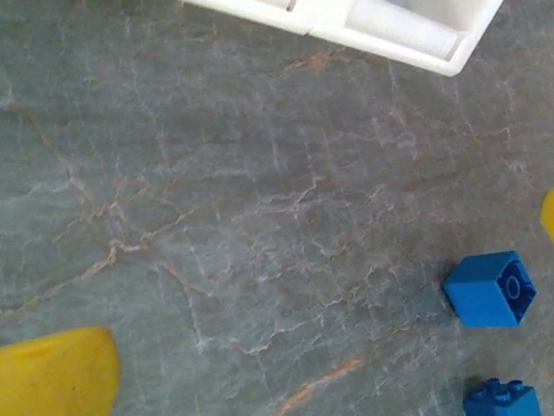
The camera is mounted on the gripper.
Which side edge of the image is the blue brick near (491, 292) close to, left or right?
Right
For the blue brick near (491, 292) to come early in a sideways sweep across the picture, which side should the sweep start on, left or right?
Right
